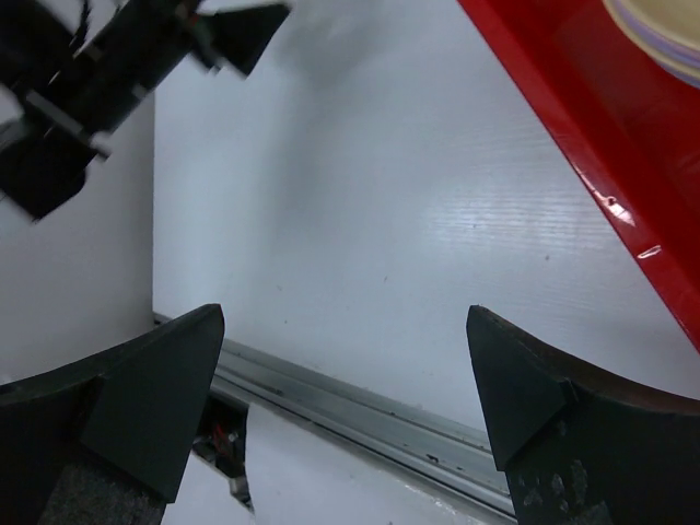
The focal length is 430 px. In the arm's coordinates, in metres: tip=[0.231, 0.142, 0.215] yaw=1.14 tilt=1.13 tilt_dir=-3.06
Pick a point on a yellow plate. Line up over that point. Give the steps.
Yellow plate: at (652, 51)
Spot straight below the gripper: (561, 296)
Error right in the picture ~ 0.069 m
Error up in the picture ~ 0.114 m
Picture right, in the arm's axes = (cos(yaw), sin(yaw)) = (cos(1.14), sin(1.14)) = (0.418, 0.909)
Picture up, in the arm's axes = (-sin(yaw), cos(yaw)) = (-0.909, 0.418)
Move = error right * picture right + error up * picture up = 0.069 * (0.418, 0.909) + 0.114 * (-0.909, 0.418) = (-0.075, 0.110) m
New position = tip + move = (0.231, 0.142) + (-0.075, 0.110) = (0.156, 0.252) m
Distance to move = sqrt((-0.075)**2 + 0.110**2) = 0.133 m
Already lined up (within 0.02 m)? 0.133 >= 0.02, so no
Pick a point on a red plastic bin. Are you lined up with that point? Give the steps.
Red plastic bin: at (623, 120)
Spot straight below the gripper: (561, 296)
Error right in the picture ~ 0.040 m
Error up in the picture ~ 0.107 m
Picture right, in the arm's axes = (cos(yaw), sin(yaw)) = (cos(1.14), sin(1.14)) = (0.418, 0.909)
Picture up, in the arm's axes = (-sin(yaw), cos(yaw)) = (-0.909, 0.418)
Move = error right * picture right + error up * picture up = 0.040 * (0.418, 0.909) + 0.107 * (-0.909, 0.418) = (-0.081, 0.081) m
New position = tip + move = (0.231, 0.142) + (-0.081, 0.081) = (0.150, 0.223) m
Distance to move = sqrt((-0.081)**2 + 0.081**2) = 0.115 m
Lined up (within 0.02 m)? 0.115 >= 0.02, so no
